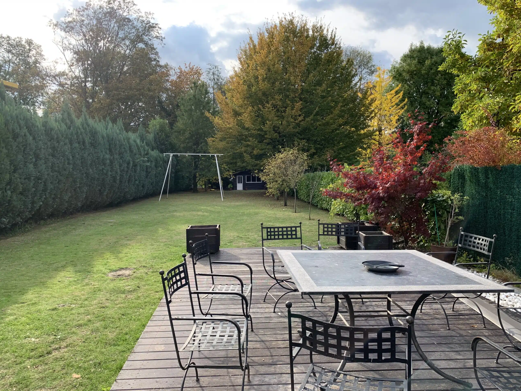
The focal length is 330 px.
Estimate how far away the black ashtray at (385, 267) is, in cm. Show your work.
Edges: (361, 263), (404, 266)
Physical span ≈ 38.9 cm
Span in pixels = √((404 - 361)² + (266 - 263)²) = 43 px
Depth = focal length · physical span / span in pixels = 330 · 38.9 / 43 = 298.5 cm
